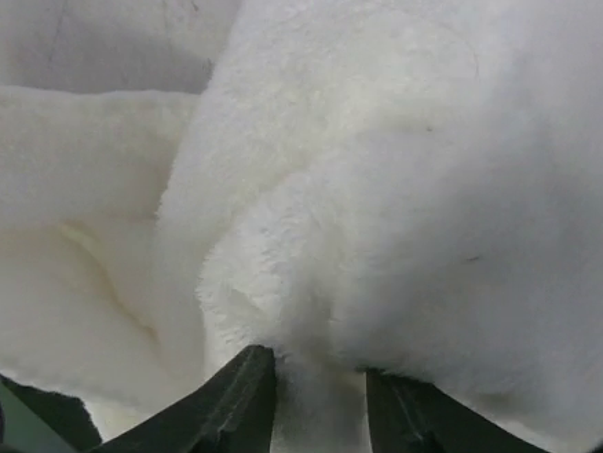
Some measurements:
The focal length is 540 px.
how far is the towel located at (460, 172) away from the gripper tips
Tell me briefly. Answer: Something like 6.5 cm.
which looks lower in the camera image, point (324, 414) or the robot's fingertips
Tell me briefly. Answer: In the camera image, point (324, 414) appears lower than the robot's fingertips.
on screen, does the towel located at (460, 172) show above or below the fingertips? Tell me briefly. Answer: The towel located at (460, 172) appears above the fingertips in the photo.
